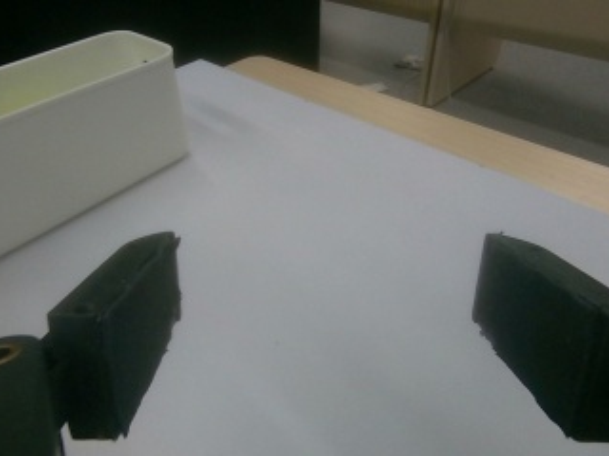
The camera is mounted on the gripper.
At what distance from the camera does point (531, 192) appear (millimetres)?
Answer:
326 millimetres.
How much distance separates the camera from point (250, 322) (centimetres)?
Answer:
24.9 centimetres.
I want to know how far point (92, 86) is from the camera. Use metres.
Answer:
0.285 metres.
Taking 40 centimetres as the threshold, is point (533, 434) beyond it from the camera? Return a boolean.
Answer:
False
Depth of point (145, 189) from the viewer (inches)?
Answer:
13.8 inches.
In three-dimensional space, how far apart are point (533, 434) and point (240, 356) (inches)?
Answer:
5.9 inches.
